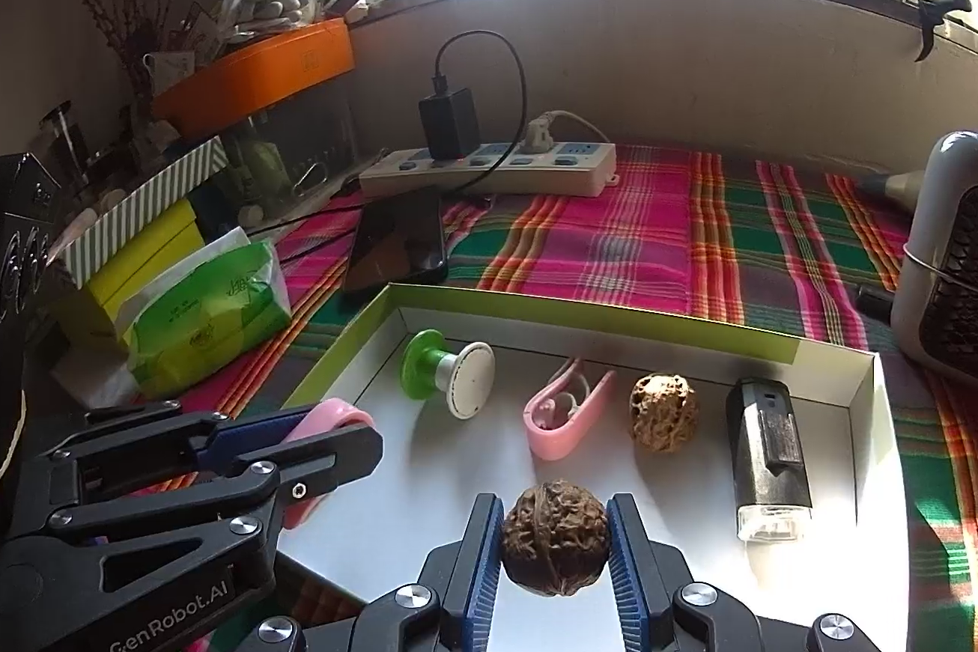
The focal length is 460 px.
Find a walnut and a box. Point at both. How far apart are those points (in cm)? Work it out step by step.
Walnut: at (554, 547), depth ≈ 10.6 cm
Box: at (863, 414), depth ≈ 16.5 cm
Gap in the image plane ≈ 13.6 cm
Depth gap = 16.5 - 10.6 = 5.9 cm
Total distance = sqrt(gap in the image plane^2 + depth gap^2) = sqrt(13.6^2 + 5.9^2) = 14.8 cm
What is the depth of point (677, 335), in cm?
19.4
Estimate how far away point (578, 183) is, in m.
0.35
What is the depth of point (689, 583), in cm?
8.3
